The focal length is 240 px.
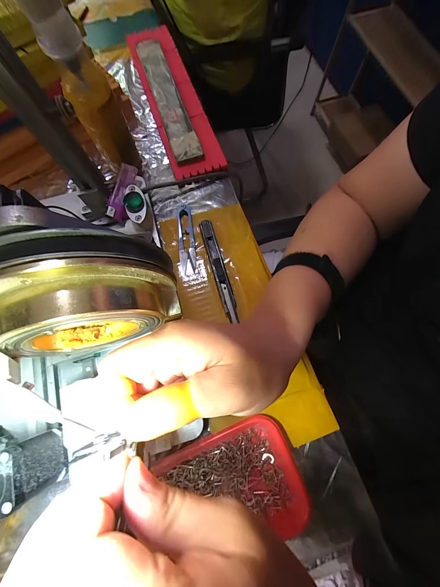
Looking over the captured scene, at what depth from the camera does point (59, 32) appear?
0.23 metres

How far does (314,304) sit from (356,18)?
1.47 metres

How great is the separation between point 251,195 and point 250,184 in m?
0.09

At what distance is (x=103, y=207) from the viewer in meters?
0.31

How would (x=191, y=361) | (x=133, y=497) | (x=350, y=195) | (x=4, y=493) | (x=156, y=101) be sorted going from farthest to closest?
(x=156, y=101)
(x=350, y=195)
(x=4, y=493)
(x=191, y=361)
(x=133, y=497)

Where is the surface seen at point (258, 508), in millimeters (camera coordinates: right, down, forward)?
(38, 216, 236)

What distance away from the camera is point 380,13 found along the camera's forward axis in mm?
964

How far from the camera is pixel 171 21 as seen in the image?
0.62m

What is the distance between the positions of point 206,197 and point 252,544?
35.7cm

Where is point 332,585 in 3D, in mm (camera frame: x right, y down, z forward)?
(110, 287, 231)

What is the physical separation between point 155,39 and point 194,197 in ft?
1.17

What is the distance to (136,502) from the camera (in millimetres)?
103

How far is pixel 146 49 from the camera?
1.441 ft

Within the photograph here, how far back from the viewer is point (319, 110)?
4.454ft

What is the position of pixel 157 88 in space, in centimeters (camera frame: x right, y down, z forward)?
(-10.6, -34.8, 39.9)

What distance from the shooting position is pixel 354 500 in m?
0.24

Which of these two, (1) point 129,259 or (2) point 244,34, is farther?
(2) point 244,34

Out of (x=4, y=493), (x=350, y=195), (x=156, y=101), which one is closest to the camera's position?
(x=4, y=493)

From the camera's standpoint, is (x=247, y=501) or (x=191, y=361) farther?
(x=247, y=501)

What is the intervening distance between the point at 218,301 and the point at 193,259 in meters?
0.07

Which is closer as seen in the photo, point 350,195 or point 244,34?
point 350,195

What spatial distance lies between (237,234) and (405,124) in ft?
0.68

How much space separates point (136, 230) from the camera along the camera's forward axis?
0.32 metres
